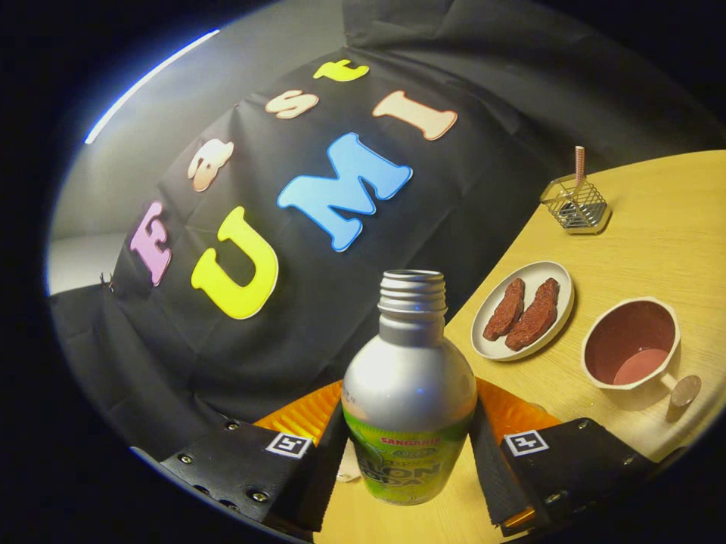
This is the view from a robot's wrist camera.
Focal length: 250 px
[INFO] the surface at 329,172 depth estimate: 644 millimetres
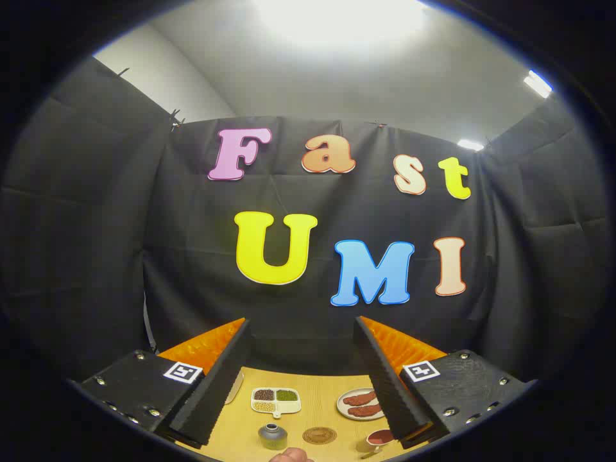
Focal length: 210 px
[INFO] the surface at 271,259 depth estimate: 748 millimetres
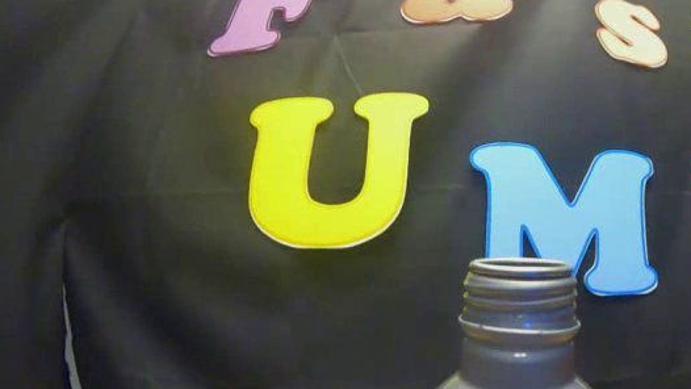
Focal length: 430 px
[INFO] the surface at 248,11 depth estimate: 891 millimetres
